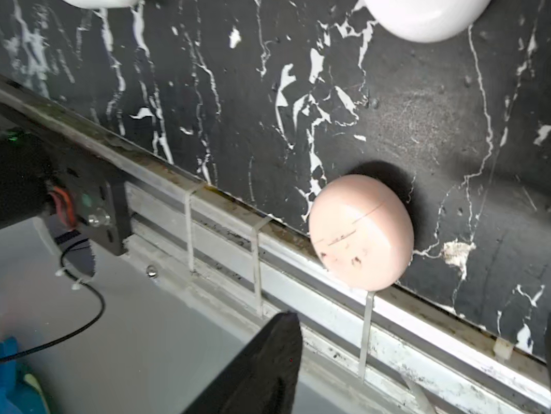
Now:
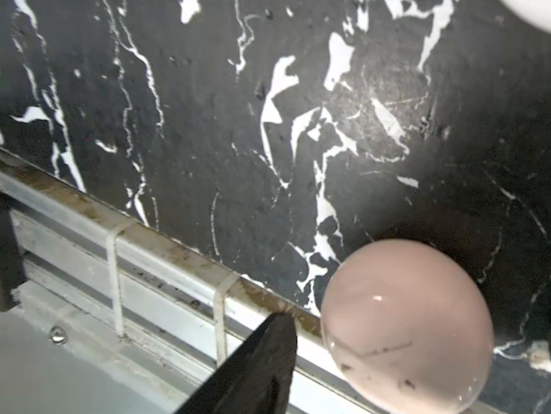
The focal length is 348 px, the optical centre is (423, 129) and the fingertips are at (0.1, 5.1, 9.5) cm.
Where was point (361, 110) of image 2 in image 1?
[330, 94]
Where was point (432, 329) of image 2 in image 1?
[368, 220]
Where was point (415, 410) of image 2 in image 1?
[363, 280]
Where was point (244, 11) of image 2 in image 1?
[264, 39]
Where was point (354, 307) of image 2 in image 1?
[324, 212]
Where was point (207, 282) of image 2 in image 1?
[247, 223]
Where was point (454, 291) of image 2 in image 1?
[381, 197]
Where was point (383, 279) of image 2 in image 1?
[340, 193]
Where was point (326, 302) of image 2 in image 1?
[310, 213]
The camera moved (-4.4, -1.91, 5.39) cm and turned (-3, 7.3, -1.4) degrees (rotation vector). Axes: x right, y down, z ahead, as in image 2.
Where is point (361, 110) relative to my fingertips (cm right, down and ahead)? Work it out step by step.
Match in image 1: (330, 94)
Lens distortion: small
Corrected for the turn = (330, 94) rotated by (3, -7.3, 1.4) degrees = (281, 71)
Shift in x = 281 − 361 = -80 px
Pixels from centre = 281 − 423 = -142 px
Depth = (focal length × move right − pixels from centre × move ahead) ÷ shift = (348 × (-4.4) − (-142) × 5.39) ÷ (-80) = (-1531.2 − (-765.38)) ÷ (-80) = -765.82 ÷ (-80) = 9.6 cm
Right of the camera = (x − centre x) × depth ÷ focal length = (361 − 423) × 9.6 ÷ 348 = -1.7 cm
Down from the camera = (y − centre y) × depth ÷ focal length = (110 − 129) × 9.6 ÷ 348 = -0.5 cm
From the fingertips = (right, down, depth) − fingertips = (-1.7, -0.5, 9.6) − (0.1, 5.1, 9.5) = (-1.8, -5.6, 0.1) cm
Would the fingertips close on that exact spot? no
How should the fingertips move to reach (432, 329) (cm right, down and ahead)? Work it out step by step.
Match in image 1: (368, 220)
Lens distortion: small
Corrected for the turn = (368, 220) rotated by (3, -7.3, 1.4) degrees = (320, 201)
Shift in y = 201 − 329 = -128 px
Pixels from centre = 201 − 129 = 72 px
Depth = (focal length × move down − pixels from centre × move ahead) ÷ shift = (348 × (-1.91) − 72 × 5.39) ÷ (-128) = (-664.68 − 388.08) ÷ (-128) = -1052.76 ÷ (-128) = 8.2 cm
Right of the camera ≈ 0.2 cm
Down from the camera ≈ 4.4 cm
From the fingertips = (right, down, depth) − fingertips = (0.2, 4.4, 8.2) − (0.1, 5.1, 9.5) = (0.1, -0.7, -1.3) cm
Would the fingertips close on that exact spot? maybe
